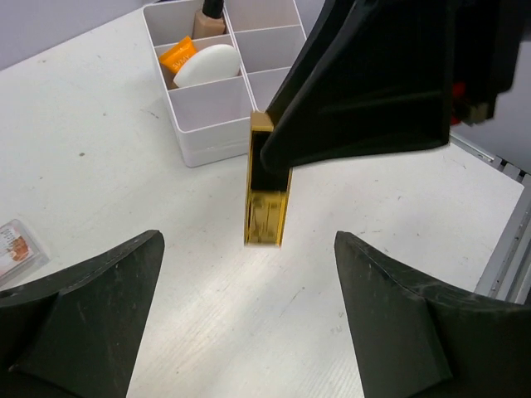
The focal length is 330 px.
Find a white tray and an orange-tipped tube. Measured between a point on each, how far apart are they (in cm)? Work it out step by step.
White tray: pixel (211, 145), depth ≈ 40.4 cm
Orange-tipped tube: pixel (177, 55), depth ≈ 38.3 cm
Gap in the image plane ≈ 10.9 cm
Depth gap = 40.4 - 38.3 = 2.1 cm
Distance = √(gap in the image plane² + depth gap²) = √(10.9² + 2.1²) = 11.1 cm
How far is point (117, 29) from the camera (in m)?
0.56
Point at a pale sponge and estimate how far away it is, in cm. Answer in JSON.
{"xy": [207, 65], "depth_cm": 37.2}
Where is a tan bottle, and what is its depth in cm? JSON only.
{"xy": [207, 18], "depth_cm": 38.6}
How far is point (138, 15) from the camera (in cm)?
58.7
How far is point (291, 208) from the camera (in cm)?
41.3
